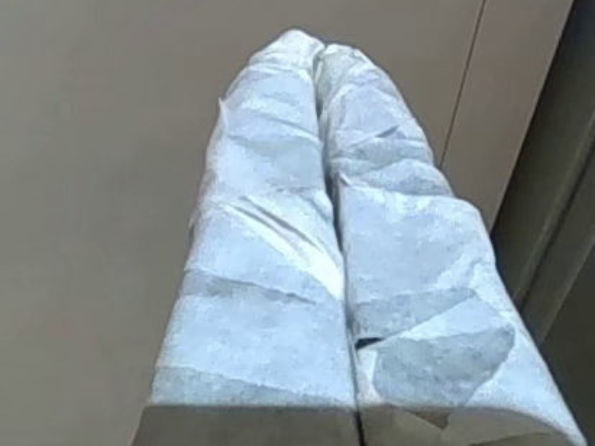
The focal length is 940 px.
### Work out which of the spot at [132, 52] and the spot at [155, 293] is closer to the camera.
the spot at [132, 52]

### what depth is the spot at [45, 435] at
1086 millimetres

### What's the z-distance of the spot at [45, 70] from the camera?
614 millimetres

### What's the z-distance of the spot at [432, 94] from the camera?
720 millimetres

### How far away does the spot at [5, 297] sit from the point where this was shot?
835 millimetres

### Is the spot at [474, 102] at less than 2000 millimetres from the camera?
yes

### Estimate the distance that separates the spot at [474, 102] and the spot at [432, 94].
41 millimetres

